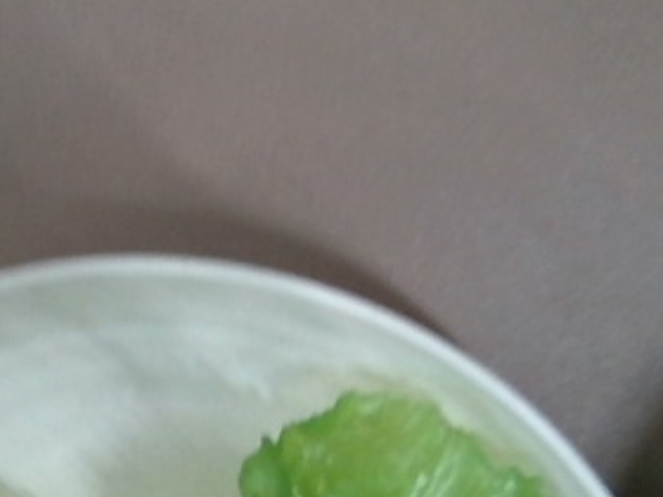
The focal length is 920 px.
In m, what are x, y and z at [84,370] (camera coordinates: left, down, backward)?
(0.053, 0.026, -0.192)

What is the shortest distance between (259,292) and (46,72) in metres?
0.067

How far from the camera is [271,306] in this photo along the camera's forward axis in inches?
7.33

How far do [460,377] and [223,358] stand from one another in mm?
49

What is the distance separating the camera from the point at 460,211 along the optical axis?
0.205 metres

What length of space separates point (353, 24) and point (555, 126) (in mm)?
47

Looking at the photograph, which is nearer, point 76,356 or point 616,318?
point 76,356

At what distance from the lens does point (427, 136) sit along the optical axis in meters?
0.202

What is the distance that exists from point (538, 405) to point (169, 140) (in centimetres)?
10.1

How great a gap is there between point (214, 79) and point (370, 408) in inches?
3.02

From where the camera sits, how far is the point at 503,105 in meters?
0.203

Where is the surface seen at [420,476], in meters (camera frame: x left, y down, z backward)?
(-0.018, 0.046, -0.189)

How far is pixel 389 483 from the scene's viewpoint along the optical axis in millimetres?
189

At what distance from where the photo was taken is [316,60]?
198mm

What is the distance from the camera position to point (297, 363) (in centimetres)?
19.4

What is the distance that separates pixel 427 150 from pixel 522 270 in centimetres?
3.4

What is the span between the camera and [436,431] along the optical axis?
191 millimetres

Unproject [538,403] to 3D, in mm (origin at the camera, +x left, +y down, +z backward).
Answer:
(-45, 35, -213)

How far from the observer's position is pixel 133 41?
19.4cm
